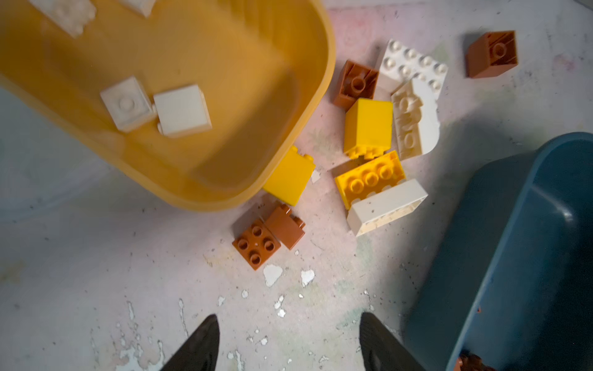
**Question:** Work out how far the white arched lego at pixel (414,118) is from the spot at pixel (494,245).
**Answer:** The distance from the white arched lego at pixel (414,118) to the spot at pixel (494,245) is 11.5 centimeters.

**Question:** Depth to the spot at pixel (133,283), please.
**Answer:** The range from the camera to the spot at pixel (133,283) is 19.3 centimeters.

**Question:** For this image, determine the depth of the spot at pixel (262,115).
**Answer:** As far as I can tell, the spot at pixel (262,115) is 20.1 centimeters from the camera.

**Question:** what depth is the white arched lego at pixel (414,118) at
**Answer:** The z-distance from the camera to the white arched lego at pixel (414,118) is 19.4 centimeters.

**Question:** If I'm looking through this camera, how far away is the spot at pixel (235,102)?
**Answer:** The distance from the camera to the spot at pixel (235,102) is 19.8 centimeters.

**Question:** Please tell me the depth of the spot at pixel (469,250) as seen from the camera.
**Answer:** The estimated depth of the spot at pixel (469,250) from the camera is 17.8 centimeters.

